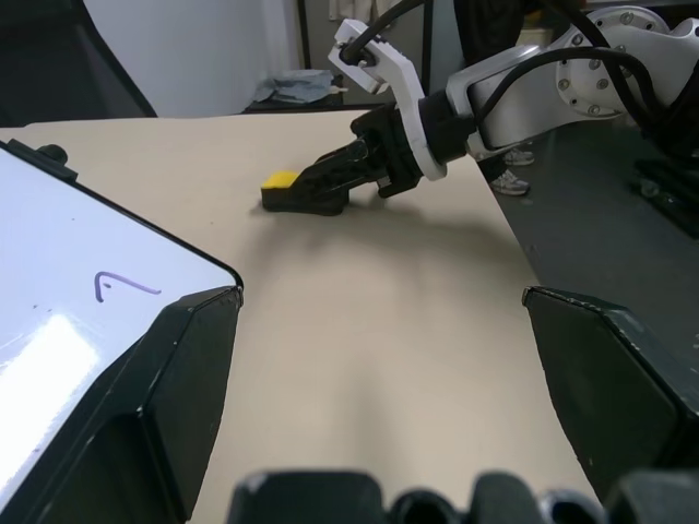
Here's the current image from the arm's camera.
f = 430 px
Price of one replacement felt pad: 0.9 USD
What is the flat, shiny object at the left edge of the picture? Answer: It is a whiteboard with a dark frame.
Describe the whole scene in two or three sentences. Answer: A white robot arm with a black gripper reaches over a pale table, holding a black and yellow block. On the left lies a white board with a purple mark on it, and dark gripper parts frame the bottom of the view. Behind the table there is a grey floor, with part of a person's shoes showing.
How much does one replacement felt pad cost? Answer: One replacement felt pad costs 0.9 USD.
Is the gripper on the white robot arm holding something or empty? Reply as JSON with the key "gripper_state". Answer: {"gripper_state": "holding something"}
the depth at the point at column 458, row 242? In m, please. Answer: 0.313
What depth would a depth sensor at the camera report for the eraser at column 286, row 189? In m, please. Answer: 0.348
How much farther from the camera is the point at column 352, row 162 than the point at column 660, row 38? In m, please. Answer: 0.087
